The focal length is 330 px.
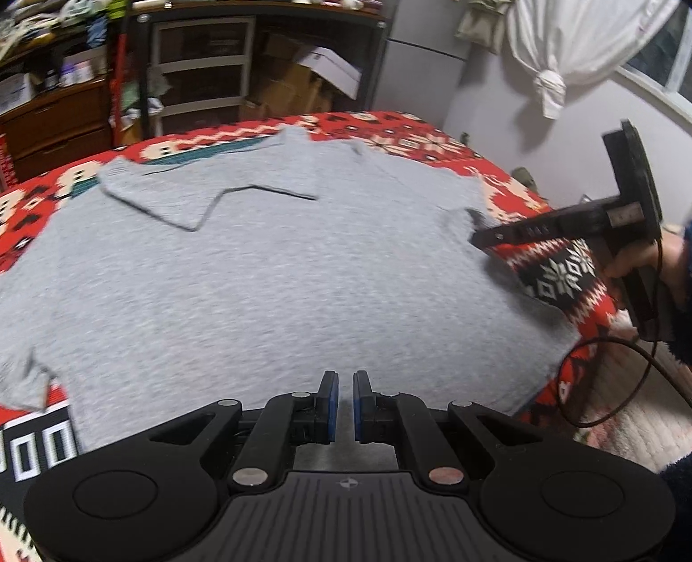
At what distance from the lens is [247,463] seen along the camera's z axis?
0.063 m

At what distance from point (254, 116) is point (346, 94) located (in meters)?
0.423

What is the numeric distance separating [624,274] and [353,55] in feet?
4.818

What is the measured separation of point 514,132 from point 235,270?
1.632m

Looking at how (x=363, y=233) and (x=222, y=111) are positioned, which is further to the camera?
(x=222, y=111)

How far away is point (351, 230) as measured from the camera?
308mm

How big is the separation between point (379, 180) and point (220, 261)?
223mm

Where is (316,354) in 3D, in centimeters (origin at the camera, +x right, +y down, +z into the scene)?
(-1.9, 4.7, 21.0)

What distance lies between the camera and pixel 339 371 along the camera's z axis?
0.204 meters

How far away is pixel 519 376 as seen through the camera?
0.736 feet

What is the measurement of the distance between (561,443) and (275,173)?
0.354 meters

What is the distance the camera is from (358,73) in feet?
4.215

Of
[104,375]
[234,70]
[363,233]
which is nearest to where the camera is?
[104,375]

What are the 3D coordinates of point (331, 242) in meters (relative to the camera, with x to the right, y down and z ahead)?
(-0.013, -0.034, 0.291)

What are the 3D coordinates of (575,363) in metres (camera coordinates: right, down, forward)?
(0.213, 0.073, 0.248)

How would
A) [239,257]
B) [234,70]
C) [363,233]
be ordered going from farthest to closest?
1. [234,70]
2. [363,233]
3. [239,257]

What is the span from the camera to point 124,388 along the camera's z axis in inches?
6.39

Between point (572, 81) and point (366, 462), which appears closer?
point (366, 462)

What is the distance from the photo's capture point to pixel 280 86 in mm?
1278

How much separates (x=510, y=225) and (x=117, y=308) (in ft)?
1.050

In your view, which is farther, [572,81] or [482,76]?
[482,76]

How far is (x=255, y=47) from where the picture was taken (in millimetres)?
1236

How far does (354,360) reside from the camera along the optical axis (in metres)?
0.212
